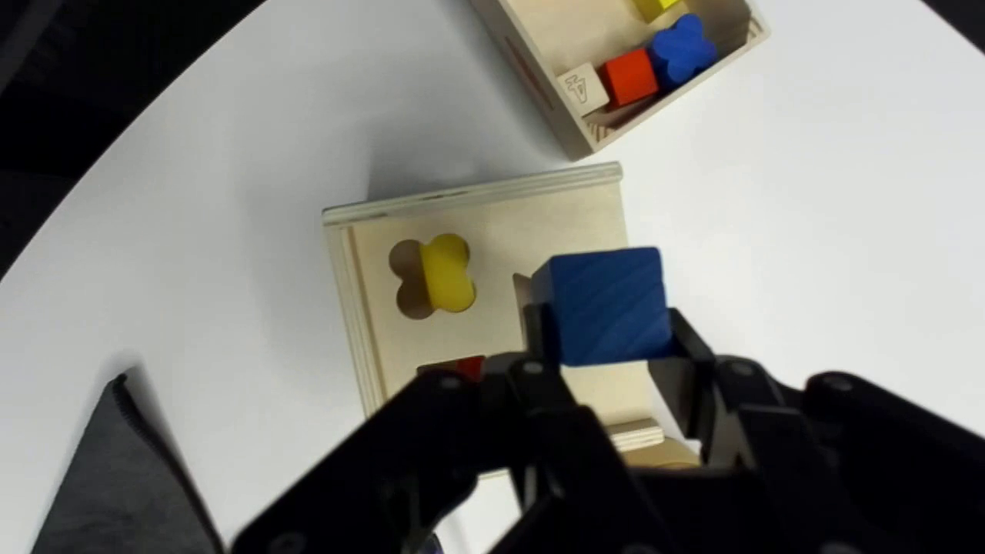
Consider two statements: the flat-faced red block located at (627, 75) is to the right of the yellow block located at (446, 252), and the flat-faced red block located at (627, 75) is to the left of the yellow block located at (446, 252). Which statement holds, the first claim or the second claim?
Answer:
the first claim
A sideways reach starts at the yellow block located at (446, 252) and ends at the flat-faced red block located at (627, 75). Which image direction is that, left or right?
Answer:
right
